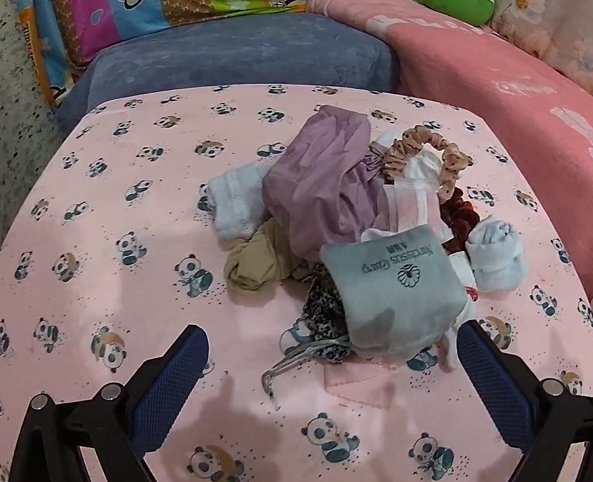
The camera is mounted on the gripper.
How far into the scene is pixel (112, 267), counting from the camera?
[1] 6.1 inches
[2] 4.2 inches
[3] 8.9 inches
[3] 8.9 inches
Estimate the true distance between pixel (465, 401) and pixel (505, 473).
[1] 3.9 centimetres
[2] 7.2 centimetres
[2] 7.2 centimetres
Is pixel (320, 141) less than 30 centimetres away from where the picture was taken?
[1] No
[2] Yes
[2] Yes
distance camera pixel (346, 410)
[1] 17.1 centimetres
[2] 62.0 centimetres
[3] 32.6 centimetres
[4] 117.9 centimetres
[1] 17.1 centimetres
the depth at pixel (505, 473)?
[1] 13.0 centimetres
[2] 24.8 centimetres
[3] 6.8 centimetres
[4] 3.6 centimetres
[1] 13.0 centimetres
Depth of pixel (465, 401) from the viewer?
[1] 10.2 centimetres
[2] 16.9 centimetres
[2] 16.9 centimetres
